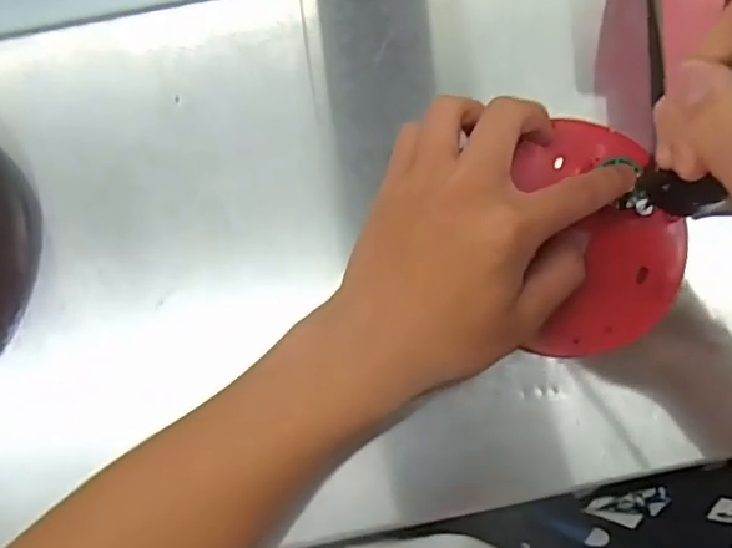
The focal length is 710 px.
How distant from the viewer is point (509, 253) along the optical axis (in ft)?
0.99

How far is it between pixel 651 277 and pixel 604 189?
5.7 centimetres

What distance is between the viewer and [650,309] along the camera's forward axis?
1.133 feet

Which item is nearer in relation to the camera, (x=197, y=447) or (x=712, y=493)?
(x=197, y=447)

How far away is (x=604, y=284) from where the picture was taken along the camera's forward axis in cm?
34.9

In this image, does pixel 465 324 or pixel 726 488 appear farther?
pixel 726 488

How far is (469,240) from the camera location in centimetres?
30.1

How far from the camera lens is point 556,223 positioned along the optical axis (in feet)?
1.02

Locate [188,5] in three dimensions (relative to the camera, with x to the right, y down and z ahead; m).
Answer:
(-0.099, -0.152, 0.401)

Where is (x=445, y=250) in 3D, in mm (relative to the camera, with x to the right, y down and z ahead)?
(35, -10, 302)

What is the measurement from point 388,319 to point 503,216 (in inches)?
2.61

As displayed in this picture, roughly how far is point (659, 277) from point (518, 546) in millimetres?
228

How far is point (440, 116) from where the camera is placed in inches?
13.11

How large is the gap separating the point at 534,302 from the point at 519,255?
0.03 metres

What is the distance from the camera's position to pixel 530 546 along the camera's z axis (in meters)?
0.48

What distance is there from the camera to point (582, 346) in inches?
13.62

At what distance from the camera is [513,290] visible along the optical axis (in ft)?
1.01

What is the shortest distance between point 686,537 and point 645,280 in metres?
0.24

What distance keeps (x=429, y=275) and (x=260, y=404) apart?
9.0cm

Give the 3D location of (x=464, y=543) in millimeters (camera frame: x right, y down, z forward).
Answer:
(60, 161, 431)
